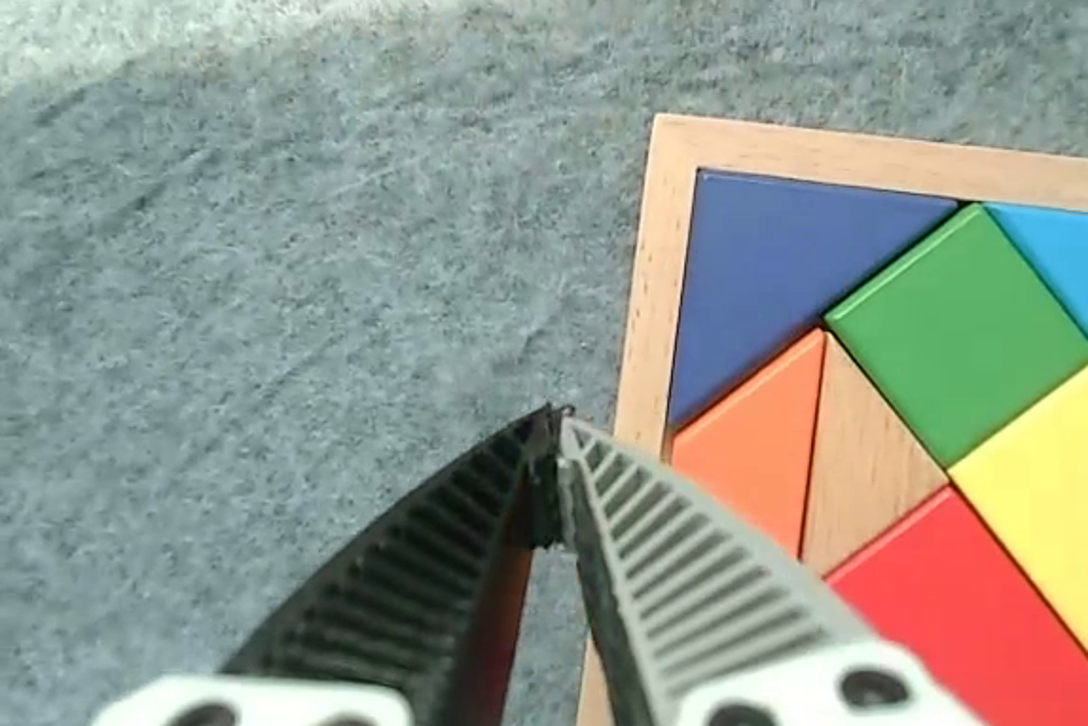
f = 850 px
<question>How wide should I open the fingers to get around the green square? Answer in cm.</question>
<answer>3.4 centimeters</answer>
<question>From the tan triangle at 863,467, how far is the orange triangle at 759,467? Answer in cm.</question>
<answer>1.9 centimeters</answer>
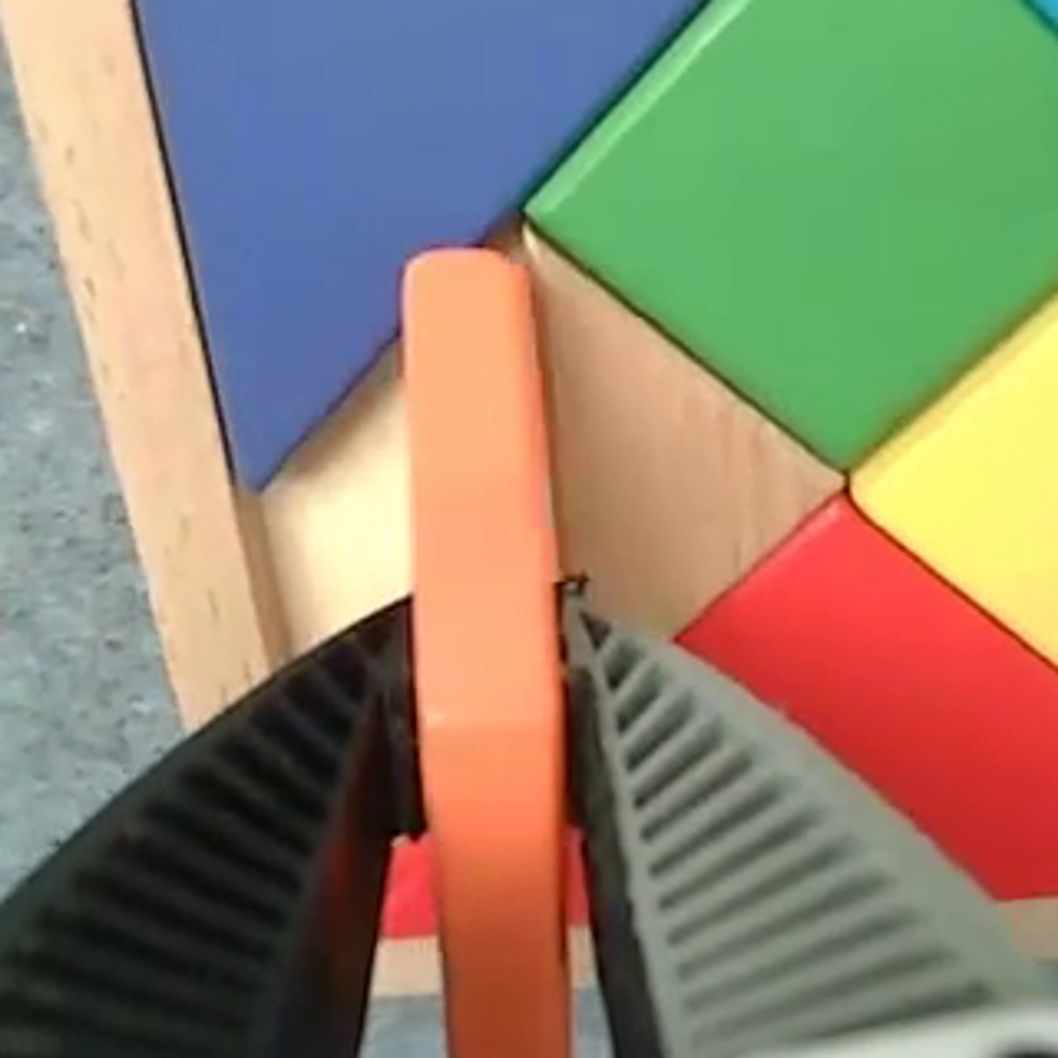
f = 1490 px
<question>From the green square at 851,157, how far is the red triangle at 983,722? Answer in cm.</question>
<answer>5.6 centimeters</answer>
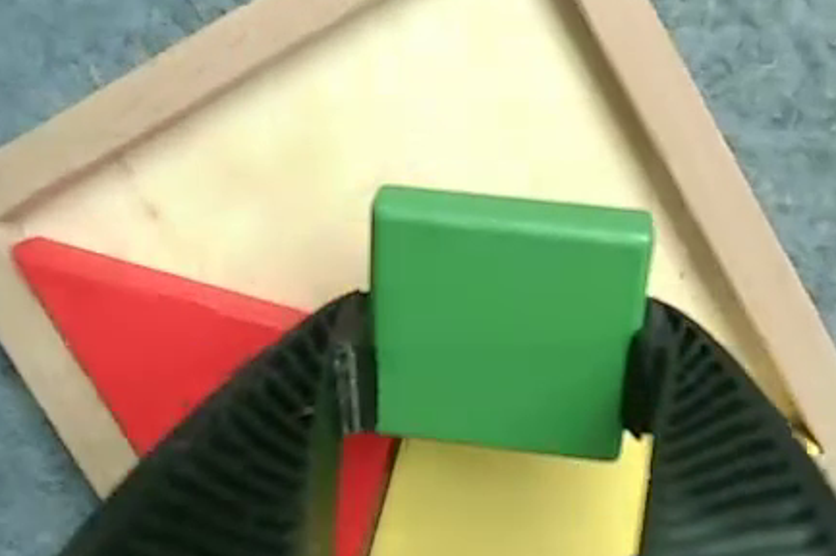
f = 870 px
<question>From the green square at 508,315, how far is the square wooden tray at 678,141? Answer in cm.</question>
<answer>4.6 centimeters</answer>
